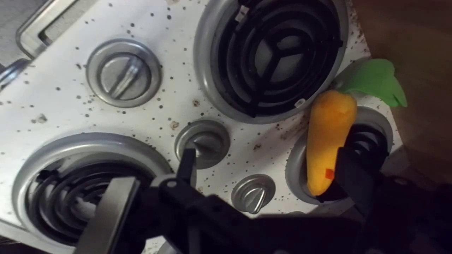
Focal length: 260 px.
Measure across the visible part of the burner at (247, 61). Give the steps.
Actual span ≈ 12.4 cm
Edges: (197, 61), (340, 61)
Span in the image = 340 - 197 = 143 px
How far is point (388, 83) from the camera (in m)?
0.21
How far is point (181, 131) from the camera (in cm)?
23.4
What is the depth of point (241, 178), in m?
0.28
